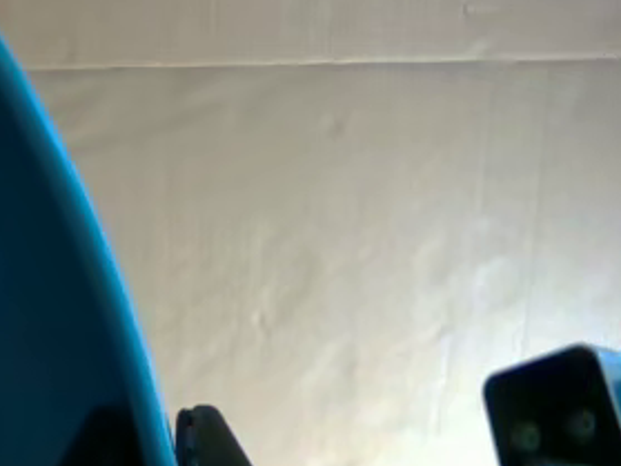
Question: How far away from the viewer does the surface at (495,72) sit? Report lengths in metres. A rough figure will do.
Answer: It's about 0.62m away.

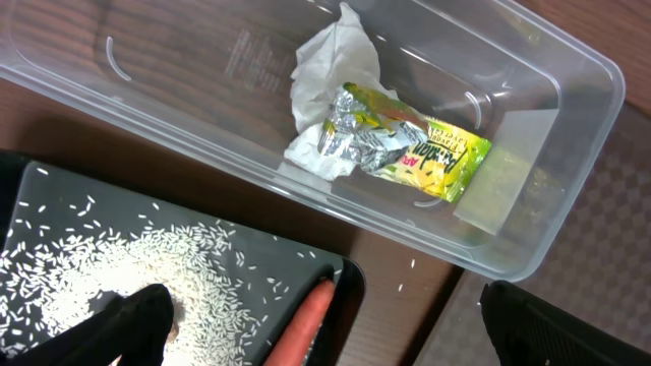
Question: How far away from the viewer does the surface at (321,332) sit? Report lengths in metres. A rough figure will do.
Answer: It's about 0.27m away.

